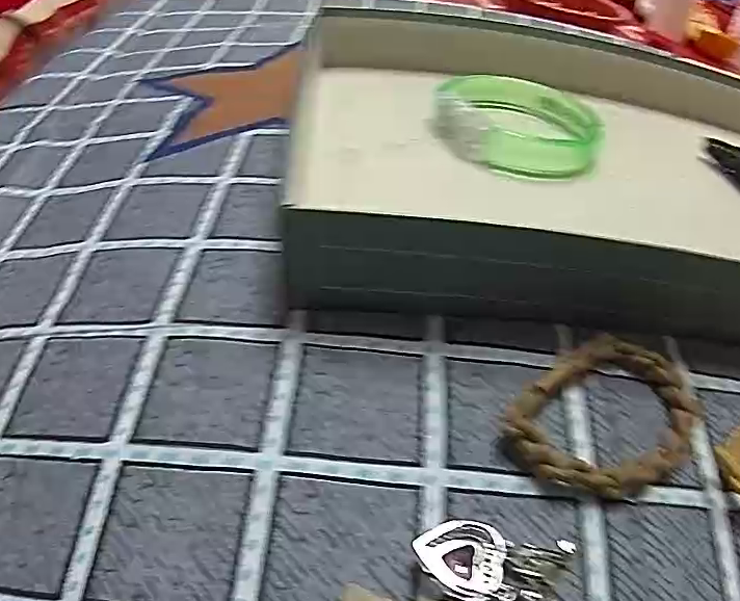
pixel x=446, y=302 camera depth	186 millimetres
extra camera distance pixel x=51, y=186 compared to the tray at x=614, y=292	64 millimetres
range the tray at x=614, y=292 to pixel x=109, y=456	147 millimetres
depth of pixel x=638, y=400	172 millimetres
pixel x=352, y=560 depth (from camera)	130 millimetres
